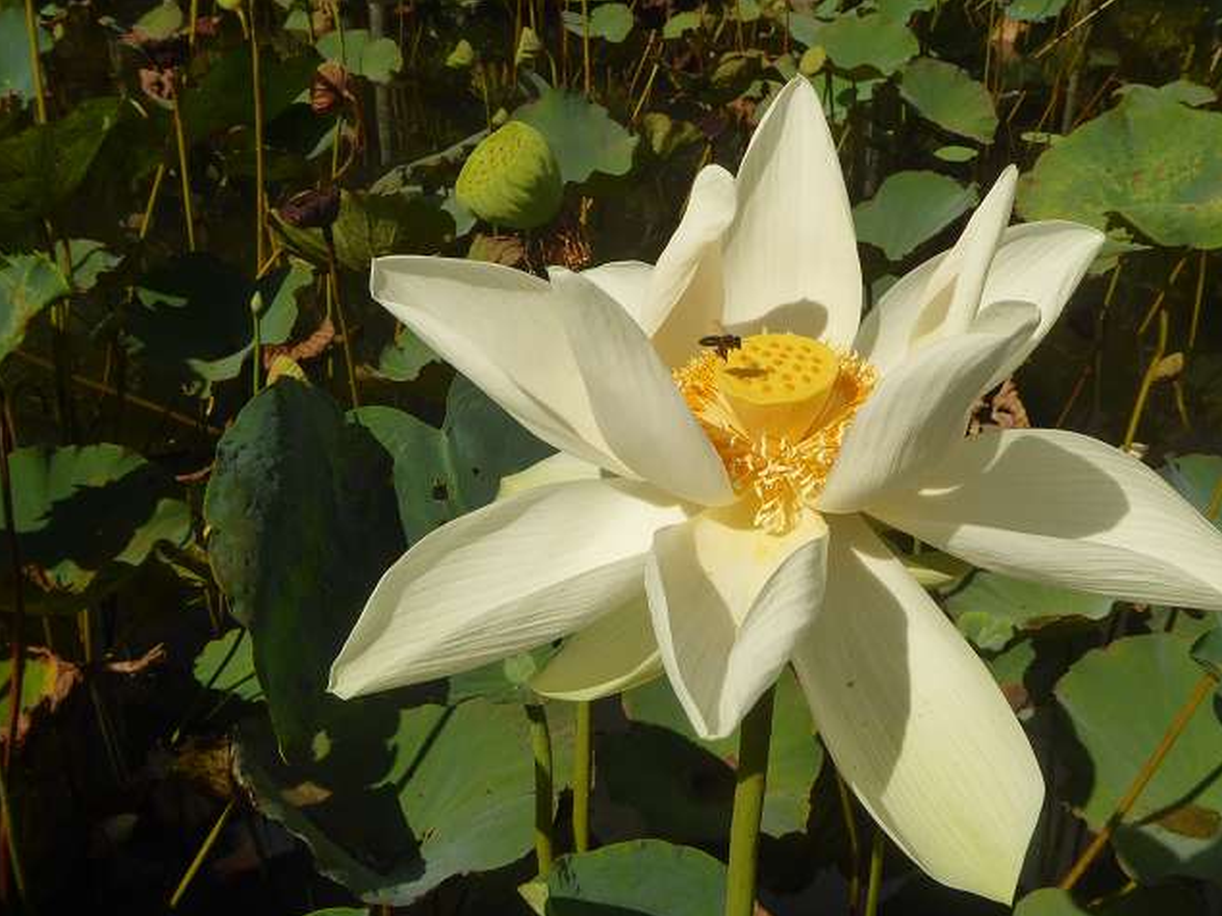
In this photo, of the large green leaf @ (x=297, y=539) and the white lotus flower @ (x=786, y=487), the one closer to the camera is the white lotus flower.
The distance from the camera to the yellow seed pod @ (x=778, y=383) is 430 mm.
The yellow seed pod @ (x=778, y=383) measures 30 mm across.
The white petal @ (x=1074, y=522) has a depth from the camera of 409 mm.
